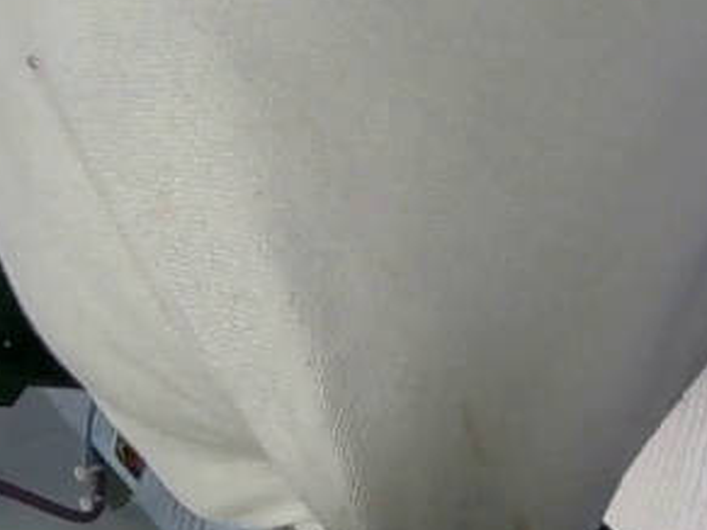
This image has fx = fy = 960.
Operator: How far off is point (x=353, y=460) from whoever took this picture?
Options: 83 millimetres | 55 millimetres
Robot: 83 millimetres
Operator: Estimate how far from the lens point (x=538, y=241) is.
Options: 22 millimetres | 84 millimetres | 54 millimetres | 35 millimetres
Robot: 84 millimetres
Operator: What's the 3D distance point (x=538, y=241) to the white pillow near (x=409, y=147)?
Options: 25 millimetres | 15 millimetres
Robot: 15 millimetres
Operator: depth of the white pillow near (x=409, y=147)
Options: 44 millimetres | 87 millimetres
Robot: 87 millimetres
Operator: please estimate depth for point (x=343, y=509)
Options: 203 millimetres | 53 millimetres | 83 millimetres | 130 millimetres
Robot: 83 millimetres
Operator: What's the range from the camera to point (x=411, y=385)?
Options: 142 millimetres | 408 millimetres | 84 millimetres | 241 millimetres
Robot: 84 millimetres
